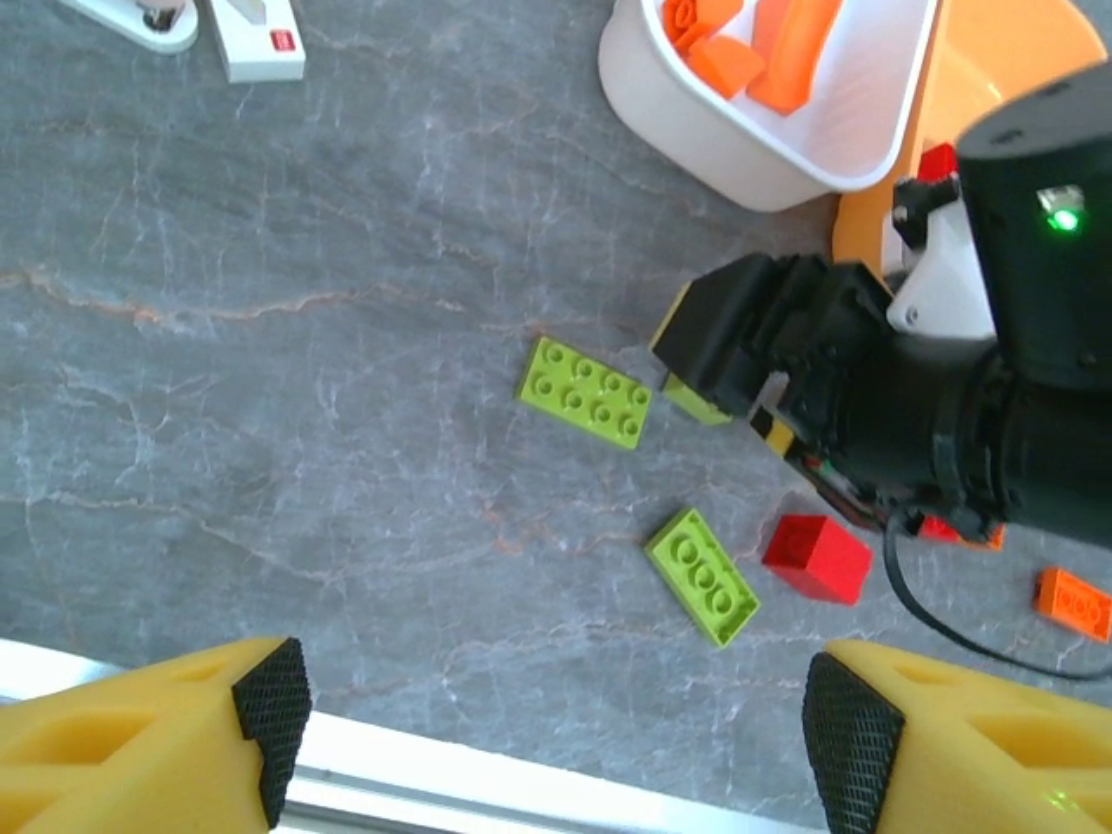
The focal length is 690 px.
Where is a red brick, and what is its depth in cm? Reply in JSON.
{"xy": [817, 558], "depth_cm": 34.1}
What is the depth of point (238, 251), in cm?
27.3
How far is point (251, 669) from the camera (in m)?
0.078
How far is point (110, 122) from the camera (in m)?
0.259
